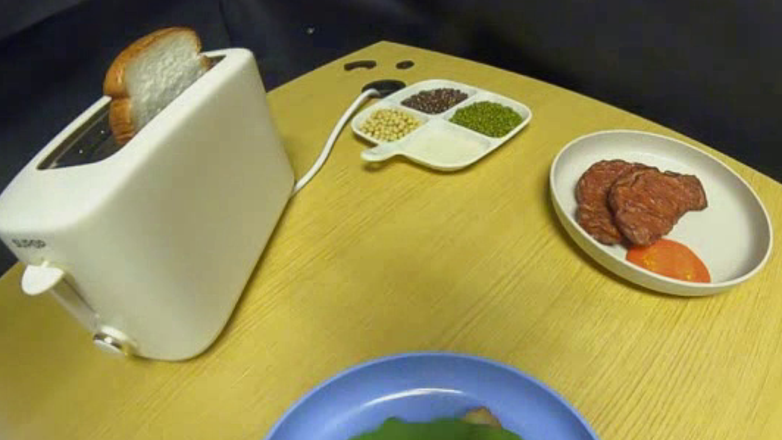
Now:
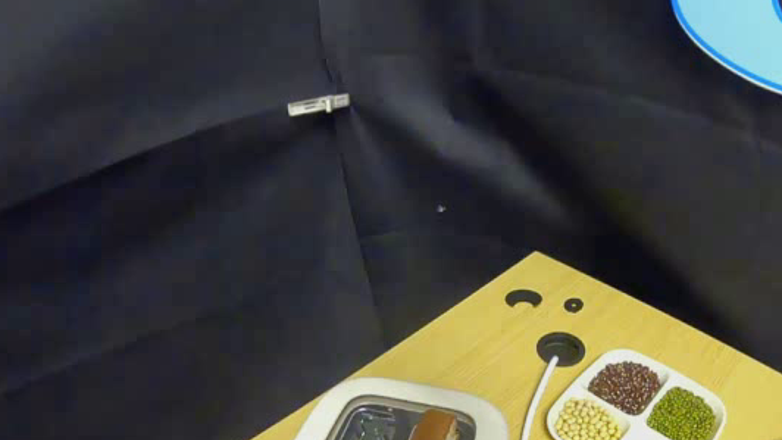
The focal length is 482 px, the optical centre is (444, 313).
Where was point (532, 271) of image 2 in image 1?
[375, 51]
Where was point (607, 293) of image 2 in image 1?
[441, 57]
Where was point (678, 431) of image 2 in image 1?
[479, 125]
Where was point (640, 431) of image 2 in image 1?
[437, 123]
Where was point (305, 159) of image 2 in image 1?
[190, 8]
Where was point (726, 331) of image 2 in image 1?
[557, 78]
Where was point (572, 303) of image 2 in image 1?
[404, 64]
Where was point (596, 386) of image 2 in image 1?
[405, 102]
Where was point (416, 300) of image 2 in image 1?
hidden
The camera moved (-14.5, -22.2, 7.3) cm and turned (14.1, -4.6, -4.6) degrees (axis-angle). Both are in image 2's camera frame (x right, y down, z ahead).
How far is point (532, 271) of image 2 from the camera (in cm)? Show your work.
Same point in image 1: (375, 51)
Lens distortion: too large to triangulate
Depth by eye ≈ 68.2 cm
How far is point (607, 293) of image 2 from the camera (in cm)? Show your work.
Same point in image 1: (441, 57)
Lens distortion: too large to triangulate
Depth by eye ≈ 63.0 cm
